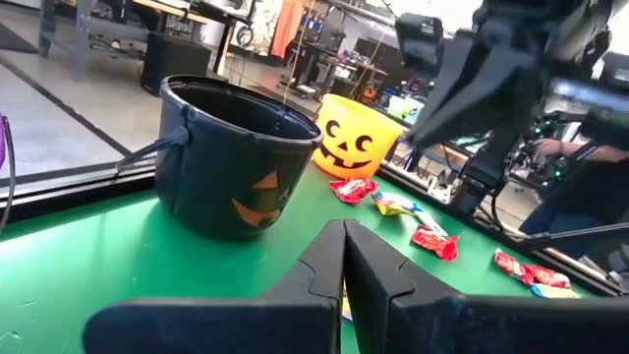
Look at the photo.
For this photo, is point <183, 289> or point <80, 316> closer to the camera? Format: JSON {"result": "point <80, 316>"}
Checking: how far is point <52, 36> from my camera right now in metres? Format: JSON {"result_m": 3.08}
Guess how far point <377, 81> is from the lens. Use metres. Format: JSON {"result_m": 4.30}
